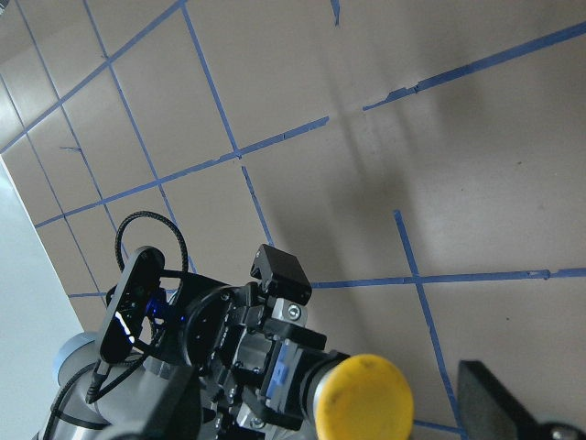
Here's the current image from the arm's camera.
The Euclidean distance from the gripper fingertips to the yellow cap is 2 centimeters.
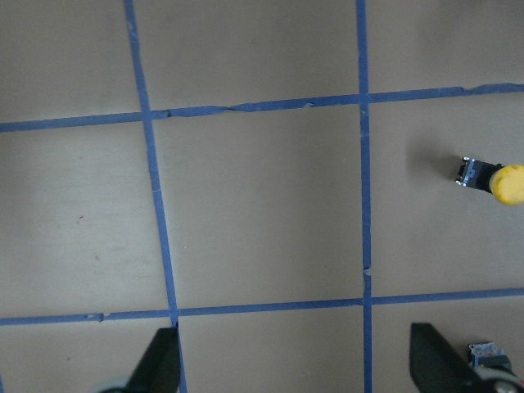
The Euclidean distance from the gripper fingertips to the yellow cap is 30 centimeters.
